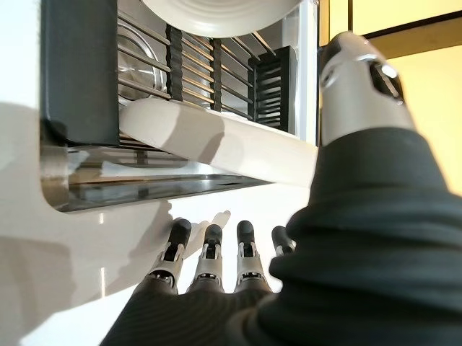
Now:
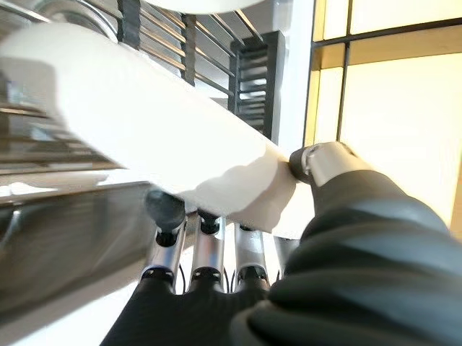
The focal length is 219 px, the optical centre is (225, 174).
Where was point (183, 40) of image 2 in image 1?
[212, 59]
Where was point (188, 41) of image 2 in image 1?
[215, 59]
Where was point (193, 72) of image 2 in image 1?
[219, 84]
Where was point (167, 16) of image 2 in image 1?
[199, 41]
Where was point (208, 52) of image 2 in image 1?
[230, 68]
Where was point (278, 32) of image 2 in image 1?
[289, 47]
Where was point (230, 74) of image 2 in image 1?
[249, 85]
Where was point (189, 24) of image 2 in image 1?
[216, 46]
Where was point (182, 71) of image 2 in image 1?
[211, 83]
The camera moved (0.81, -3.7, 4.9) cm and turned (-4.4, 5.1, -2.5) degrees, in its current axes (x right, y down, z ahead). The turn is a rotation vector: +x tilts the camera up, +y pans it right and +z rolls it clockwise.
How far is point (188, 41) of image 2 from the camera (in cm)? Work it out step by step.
Same point in image 1: (215, 59)
Lens distortion: small
Corrected for the turn = (215, 59) rotated by (4.4, -5.1, 2.5) degrees = (200, 35)
Disparity in x = 200 − 188 = 12 px
Pixels from centre = 200 − 225 = -25 px
Depth = (focal length × move right − pixels from centre × move ahead) / disparity = (219 × 0.81 − (-25) × 4.9) / 12 = (177.39 − (-122.5)) / 12 = 299.89 / 12 = 25.0 cm
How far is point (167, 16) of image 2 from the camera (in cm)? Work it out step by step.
Same point in image 1: (199, 41)
Lens distortion: small
Corrected for the turn = (199, 41) rotated by (4.4, -5.1, 2.5) degrees = (184, 13)
Disparity in x = 184 − 167 = 17 px
Pixels from centre = 184 − 225 = -41 px
Depth = (focal length × move right − pixels from centre × move ahead) / disparity = (219 × 0.81 − (-41) × 4.9) / 17 = (177.39 − (-200.9)) / 17 = 378.29 / 17 = 22.3 cm
